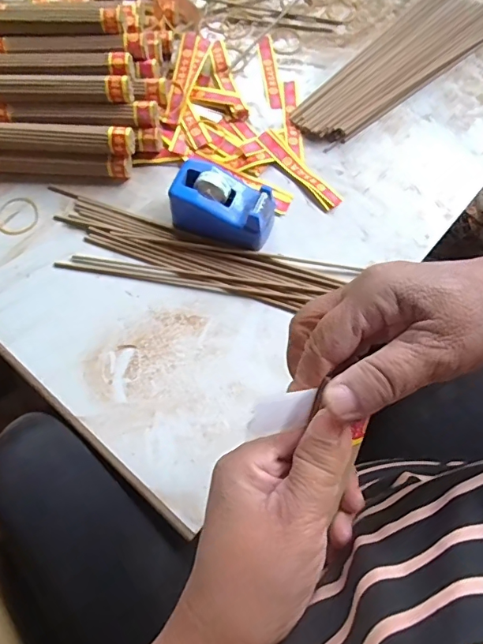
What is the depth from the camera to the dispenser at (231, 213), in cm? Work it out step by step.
Edge pixels: (169, 188), (273, 223)
Actual size parallel to the image plane ≈ 11.1 cm
Size in the image = √((273 − 169)² + (223 − 188)²) = 110 px
Focal length ≈ 460 px
Depth = focal length × actual size / size in the image = 460 × 11.1 / 110 = 46.4 cm
